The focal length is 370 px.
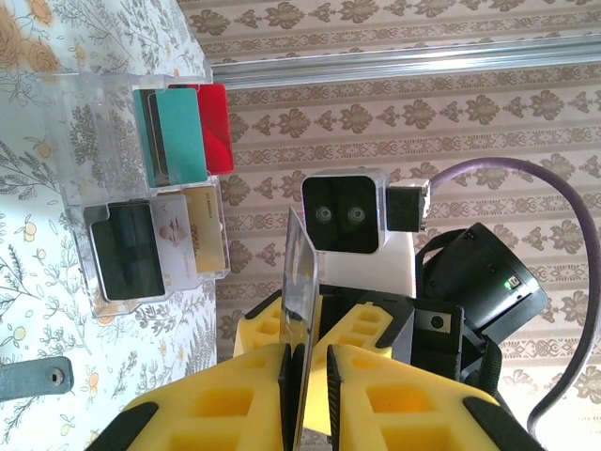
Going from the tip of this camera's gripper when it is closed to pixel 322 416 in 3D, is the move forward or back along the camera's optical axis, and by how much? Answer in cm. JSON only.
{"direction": "forward", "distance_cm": 2.2}

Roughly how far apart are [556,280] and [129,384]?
768mm

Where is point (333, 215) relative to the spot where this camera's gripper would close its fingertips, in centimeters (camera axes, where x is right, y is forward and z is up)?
(1.4, 9.7, 4.0)

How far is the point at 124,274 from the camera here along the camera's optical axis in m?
0.316

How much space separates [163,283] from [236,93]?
59.8 cm

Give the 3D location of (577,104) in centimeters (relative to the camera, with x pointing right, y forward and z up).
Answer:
(58.2, 76.9, 25.8)

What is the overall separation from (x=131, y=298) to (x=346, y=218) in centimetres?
23.1

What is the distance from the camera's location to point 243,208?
76.7 centimetres

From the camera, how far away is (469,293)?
0.235 m

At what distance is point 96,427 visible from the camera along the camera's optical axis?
307 mm

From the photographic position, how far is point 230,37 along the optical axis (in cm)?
69.9

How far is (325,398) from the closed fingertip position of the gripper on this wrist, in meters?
0.031

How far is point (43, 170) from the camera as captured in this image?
26.4cm

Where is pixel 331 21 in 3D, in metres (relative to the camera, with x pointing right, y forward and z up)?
(0.051, 0.674, 0.380)

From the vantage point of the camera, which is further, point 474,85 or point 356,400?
point 474,85

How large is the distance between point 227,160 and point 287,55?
49.7cm

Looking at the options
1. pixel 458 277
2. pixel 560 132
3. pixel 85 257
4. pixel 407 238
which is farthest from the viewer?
pixel 560 132

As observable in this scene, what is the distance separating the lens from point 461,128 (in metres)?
0.772

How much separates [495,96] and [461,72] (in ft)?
0.289

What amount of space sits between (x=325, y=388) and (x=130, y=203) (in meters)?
0.256

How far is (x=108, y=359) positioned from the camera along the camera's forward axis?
33.1cm

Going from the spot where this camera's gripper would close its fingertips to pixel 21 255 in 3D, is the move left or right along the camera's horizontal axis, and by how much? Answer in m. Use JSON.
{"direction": "left", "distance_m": 0.190}

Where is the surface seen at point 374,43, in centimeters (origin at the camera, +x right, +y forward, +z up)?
(14.5, 74.7, 37.5)

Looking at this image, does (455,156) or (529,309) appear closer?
(529,309)

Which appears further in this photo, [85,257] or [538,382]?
[538,382]

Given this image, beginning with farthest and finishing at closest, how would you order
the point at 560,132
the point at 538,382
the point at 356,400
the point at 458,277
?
1. the point at 560,132
2. the point at 538,382
3. the point at 458,277
4. the point at 356,400

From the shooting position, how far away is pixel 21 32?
25.2 cm
